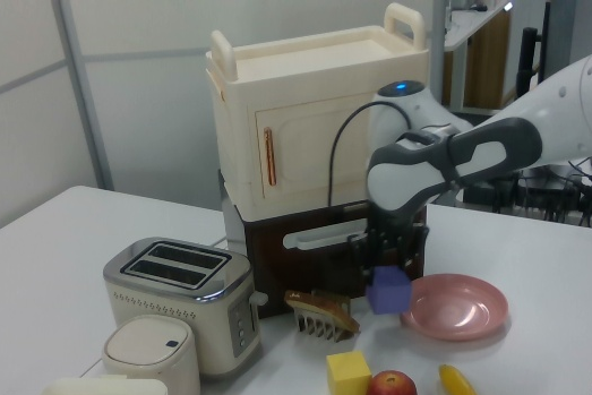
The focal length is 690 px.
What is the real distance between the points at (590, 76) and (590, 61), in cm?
2.3
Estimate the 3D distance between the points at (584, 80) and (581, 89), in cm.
1.0
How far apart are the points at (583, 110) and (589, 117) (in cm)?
0.9
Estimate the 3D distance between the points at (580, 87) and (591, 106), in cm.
2.6
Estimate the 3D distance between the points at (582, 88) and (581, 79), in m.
0.011
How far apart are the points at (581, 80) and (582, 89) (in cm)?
1.1
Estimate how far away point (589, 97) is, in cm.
72.3
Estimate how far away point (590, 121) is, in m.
0.731
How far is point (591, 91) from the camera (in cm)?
72.1
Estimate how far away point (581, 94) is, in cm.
73.1
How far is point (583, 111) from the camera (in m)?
0.732
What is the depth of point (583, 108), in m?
0.731
